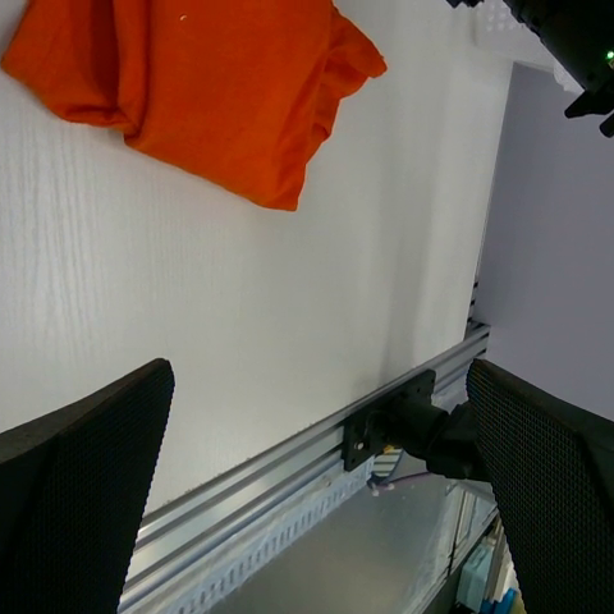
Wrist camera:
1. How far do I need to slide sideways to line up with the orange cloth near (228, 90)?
2.2 in left
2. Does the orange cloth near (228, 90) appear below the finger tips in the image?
no
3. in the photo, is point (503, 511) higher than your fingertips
no
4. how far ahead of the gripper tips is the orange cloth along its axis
~8.1 in
